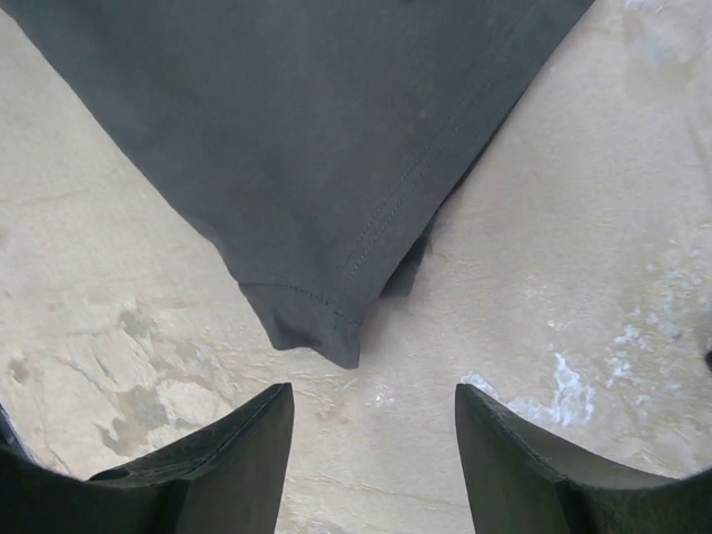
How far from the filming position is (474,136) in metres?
0.183

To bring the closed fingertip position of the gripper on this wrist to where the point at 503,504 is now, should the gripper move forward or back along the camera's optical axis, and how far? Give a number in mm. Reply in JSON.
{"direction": "back", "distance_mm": 55}

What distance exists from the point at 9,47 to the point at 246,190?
0.423ft

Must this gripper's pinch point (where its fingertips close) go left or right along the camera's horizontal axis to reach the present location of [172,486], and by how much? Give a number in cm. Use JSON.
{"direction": "left", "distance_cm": 2.9}

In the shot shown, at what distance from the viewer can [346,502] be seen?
235 millimetres

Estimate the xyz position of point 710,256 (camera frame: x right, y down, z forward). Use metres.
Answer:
(0.133, -0.004, 0.174)

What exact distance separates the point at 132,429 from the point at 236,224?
133 millimetres

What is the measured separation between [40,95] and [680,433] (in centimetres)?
31.5

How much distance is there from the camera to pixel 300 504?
24.2 centimetres

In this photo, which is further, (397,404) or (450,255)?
(397,404)

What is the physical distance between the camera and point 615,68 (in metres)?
0.168

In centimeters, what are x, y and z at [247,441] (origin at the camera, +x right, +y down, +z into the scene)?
(-2.1, 3.4, 9.4)

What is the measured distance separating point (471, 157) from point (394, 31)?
0.183ft

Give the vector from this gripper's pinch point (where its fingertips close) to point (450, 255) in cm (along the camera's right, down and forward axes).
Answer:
(3.4, -4.3, 5.1)

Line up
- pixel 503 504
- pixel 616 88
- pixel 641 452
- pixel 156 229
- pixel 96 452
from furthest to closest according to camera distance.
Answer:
pixel 96 452 → pixel 156 229 → pixel 641 452 → pixel 616 88 → pixel 503 504

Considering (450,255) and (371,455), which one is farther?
(371,455)

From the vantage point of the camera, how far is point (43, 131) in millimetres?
228

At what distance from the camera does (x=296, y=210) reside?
204 mm

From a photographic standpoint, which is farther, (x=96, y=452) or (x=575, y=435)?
(x=96, y=452)

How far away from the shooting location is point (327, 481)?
0.235 metres

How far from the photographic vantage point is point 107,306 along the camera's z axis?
24.2 cm

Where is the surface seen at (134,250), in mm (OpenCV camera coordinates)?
(-104, -8, 231)

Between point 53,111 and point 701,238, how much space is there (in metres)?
0.278

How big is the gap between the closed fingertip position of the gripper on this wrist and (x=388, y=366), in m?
0.069

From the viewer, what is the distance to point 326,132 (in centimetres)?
19.7

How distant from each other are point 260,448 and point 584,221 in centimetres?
14.5

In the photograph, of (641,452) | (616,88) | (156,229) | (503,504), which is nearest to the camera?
(503,504)
